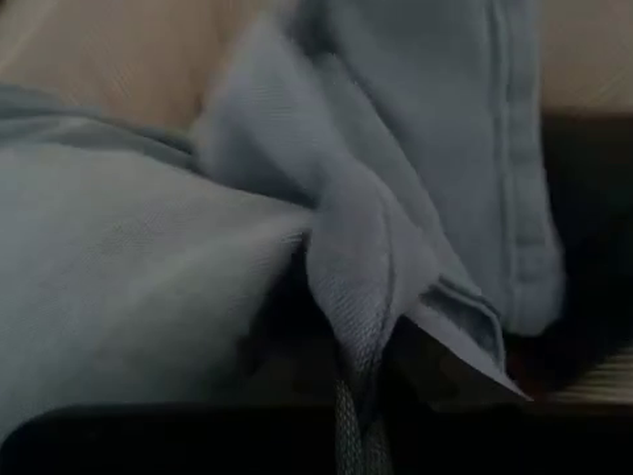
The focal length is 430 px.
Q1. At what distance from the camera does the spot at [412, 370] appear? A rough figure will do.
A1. That's 68 mm.

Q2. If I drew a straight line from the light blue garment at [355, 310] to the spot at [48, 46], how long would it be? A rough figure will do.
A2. Roughly 189 mm in a straight line.

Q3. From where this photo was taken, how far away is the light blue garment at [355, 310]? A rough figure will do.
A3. About 86 mm.

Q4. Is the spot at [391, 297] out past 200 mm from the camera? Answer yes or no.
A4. No

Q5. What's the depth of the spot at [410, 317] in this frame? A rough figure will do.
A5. Roughly 93 mm from the viewpoint.

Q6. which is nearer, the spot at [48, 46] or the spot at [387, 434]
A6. The spot at [387, 434] is nearer the lens.

